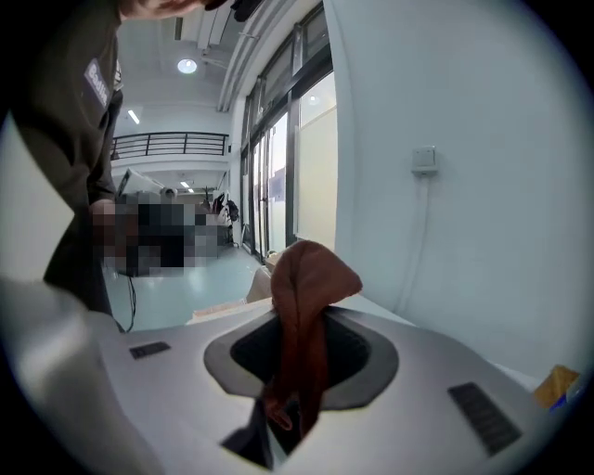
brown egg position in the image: not in frame
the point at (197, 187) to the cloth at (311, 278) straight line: 509 cm
